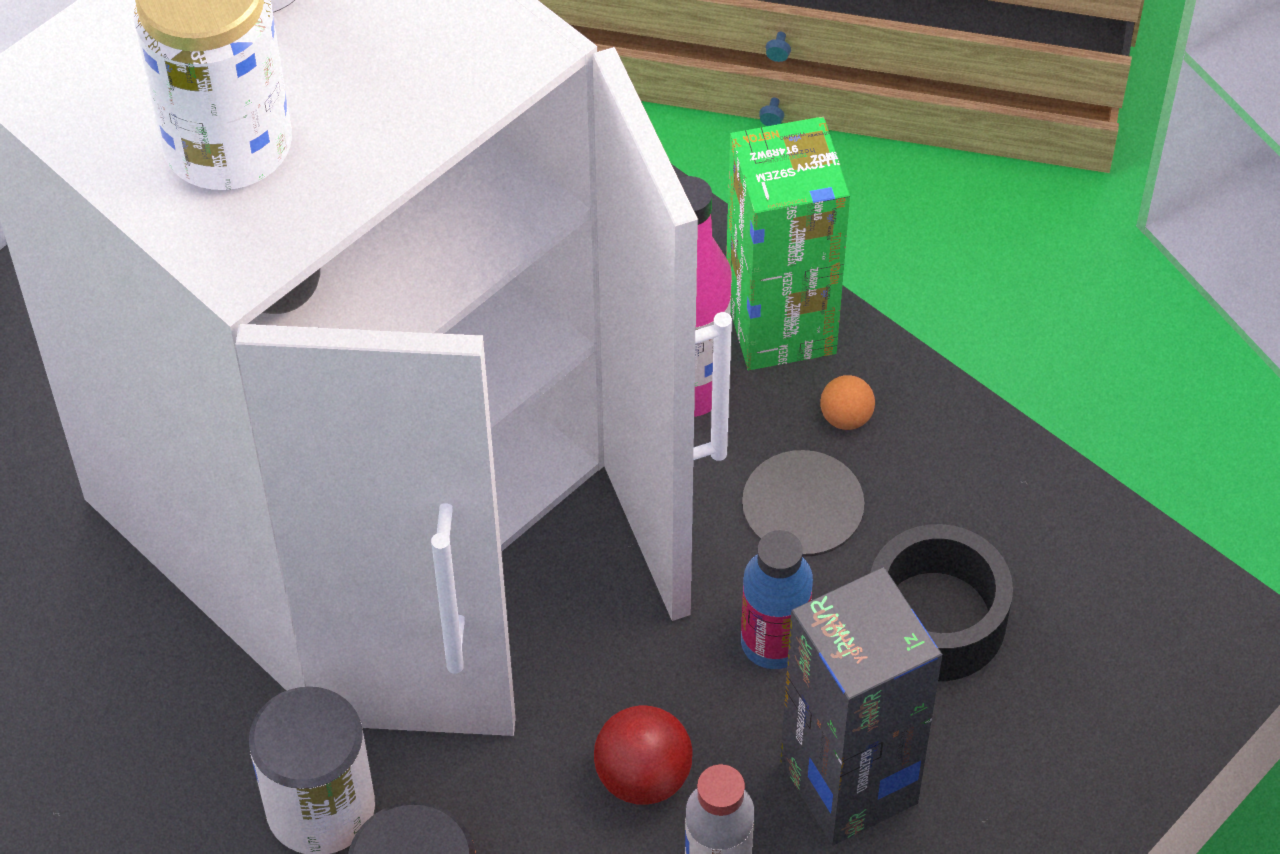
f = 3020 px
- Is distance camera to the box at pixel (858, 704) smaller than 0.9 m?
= No.
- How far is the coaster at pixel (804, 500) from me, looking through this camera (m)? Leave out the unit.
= 2.18
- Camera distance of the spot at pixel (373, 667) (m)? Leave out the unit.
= 2.01
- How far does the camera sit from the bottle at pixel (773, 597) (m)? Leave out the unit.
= 2.04
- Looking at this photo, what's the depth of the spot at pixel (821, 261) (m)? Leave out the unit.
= 2.15
